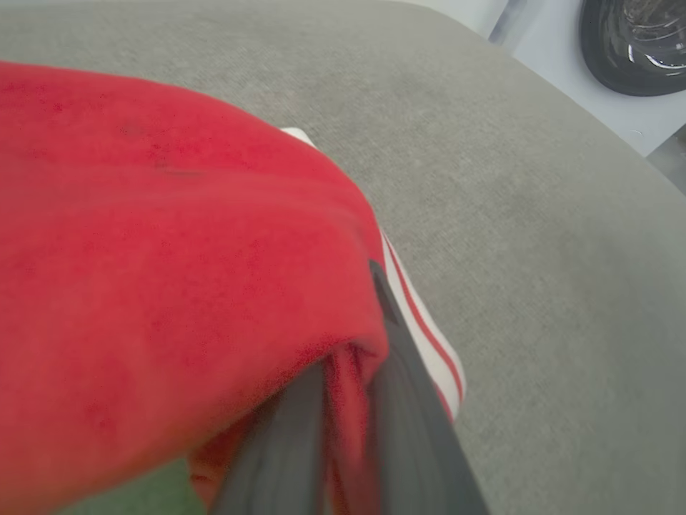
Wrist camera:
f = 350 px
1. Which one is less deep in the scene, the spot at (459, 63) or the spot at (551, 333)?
Pretty sure it's the spot at (551, 333).
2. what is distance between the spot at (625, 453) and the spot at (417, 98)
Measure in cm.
About 25.6cm apart.
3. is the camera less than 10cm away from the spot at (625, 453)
No.
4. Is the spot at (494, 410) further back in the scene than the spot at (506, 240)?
No.
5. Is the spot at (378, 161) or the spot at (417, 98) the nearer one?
That's the spot at (378, 161).
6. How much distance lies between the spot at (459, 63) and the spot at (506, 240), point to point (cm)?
approx 23.0cm
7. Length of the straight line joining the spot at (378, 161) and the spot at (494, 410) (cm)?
Around 14.3cm, point to point.
